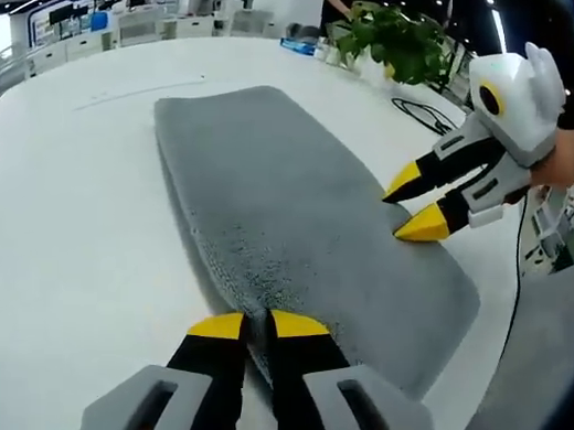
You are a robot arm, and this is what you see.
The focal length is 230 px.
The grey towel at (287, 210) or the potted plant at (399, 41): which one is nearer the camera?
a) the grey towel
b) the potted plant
a
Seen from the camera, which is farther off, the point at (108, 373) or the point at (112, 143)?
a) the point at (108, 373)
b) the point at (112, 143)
b
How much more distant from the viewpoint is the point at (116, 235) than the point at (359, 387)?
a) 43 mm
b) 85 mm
b
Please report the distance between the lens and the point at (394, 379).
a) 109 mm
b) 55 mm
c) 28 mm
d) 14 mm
a
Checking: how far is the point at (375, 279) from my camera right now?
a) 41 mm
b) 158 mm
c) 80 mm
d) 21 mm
b
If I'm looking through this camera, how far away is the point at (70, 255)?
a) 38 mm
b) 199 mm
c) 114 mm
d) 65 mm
c
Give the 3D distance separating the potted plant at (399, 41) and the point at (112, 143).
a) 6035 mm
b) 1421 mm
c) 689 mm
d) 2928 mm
c
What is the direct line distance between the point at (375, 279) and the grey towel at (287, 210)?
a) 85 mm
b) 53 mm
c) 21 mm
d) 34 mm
a
